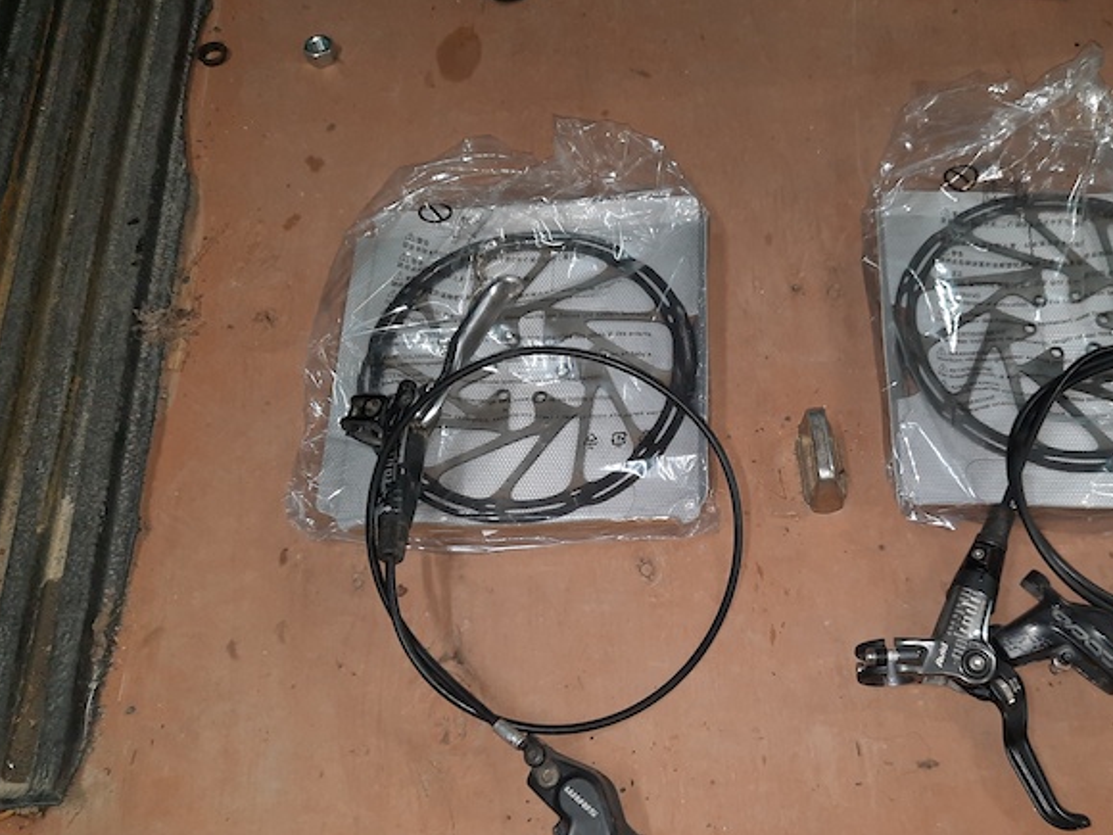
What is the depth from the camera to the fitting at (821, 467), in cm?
62.9
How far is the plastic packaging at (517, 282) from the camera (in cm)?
67.0
